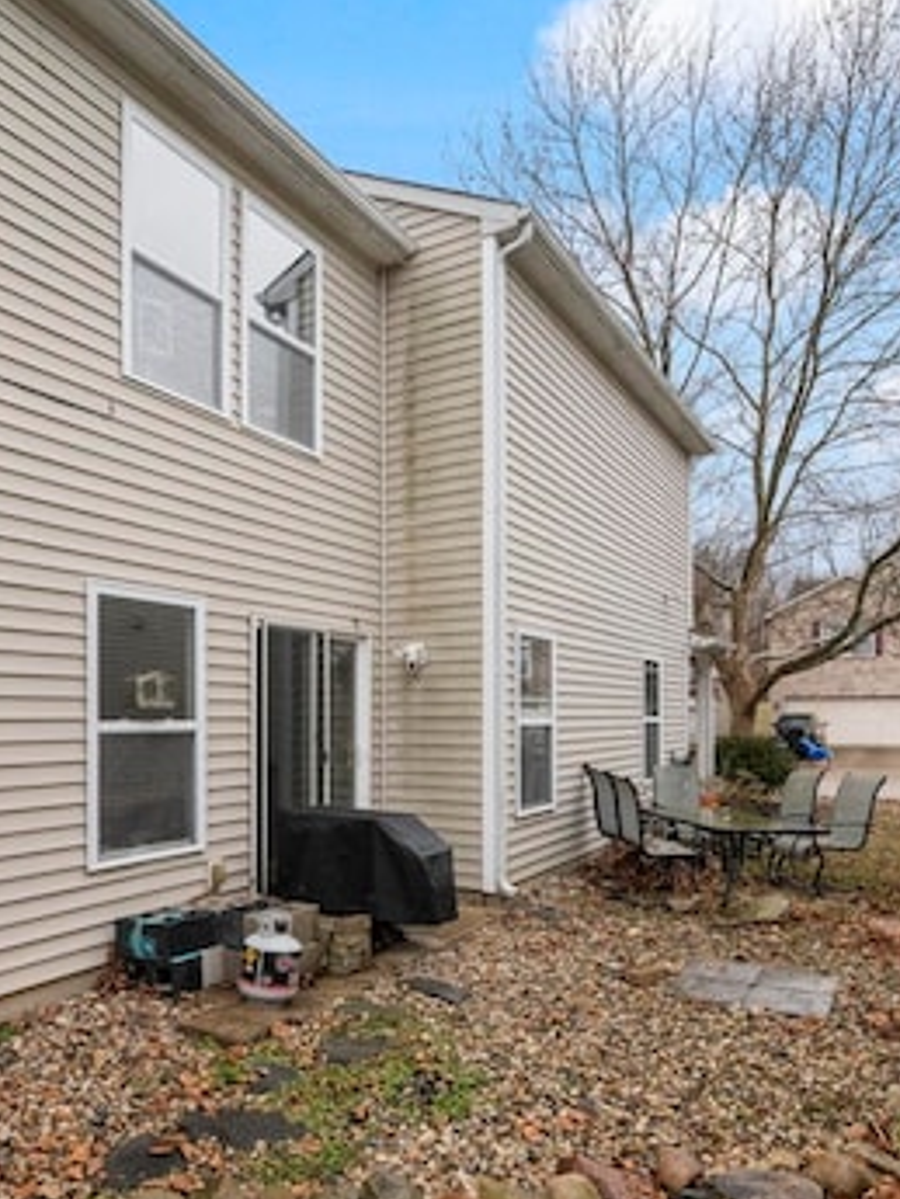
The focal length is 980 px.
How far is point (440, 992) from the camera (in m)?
5.574
